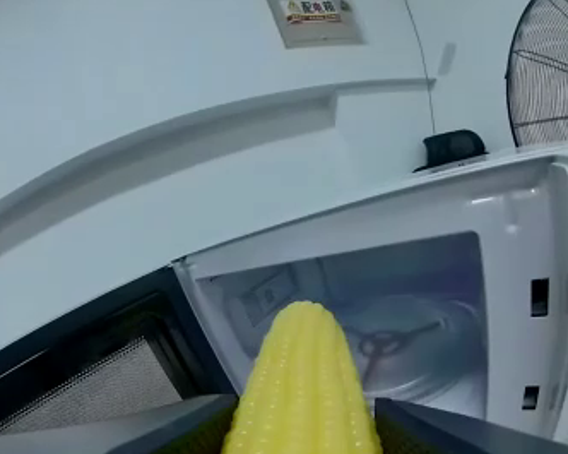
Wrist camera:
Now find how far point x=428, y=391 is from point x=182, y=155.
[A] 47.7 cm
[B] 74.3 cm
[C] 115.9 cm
C
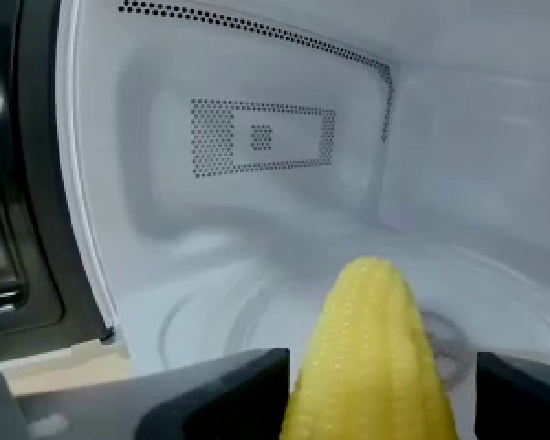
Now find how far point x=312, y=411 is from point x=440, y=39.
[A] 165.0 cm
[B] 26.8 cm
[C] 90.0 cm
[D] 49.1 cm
B
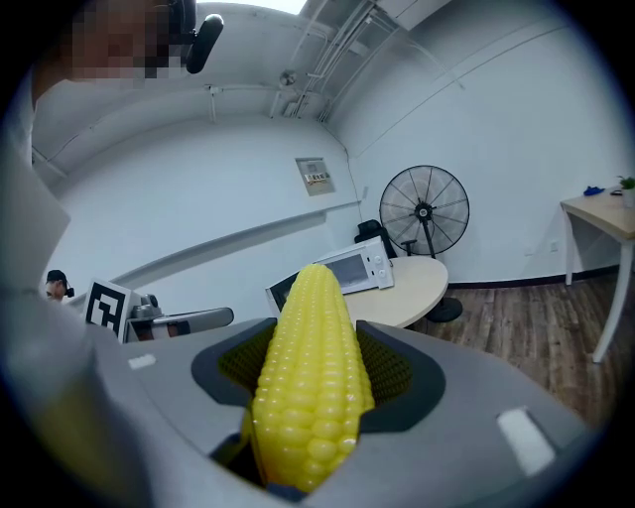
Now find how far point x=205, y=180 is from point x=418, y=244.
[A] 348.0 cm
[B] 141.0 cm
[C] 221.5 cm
C
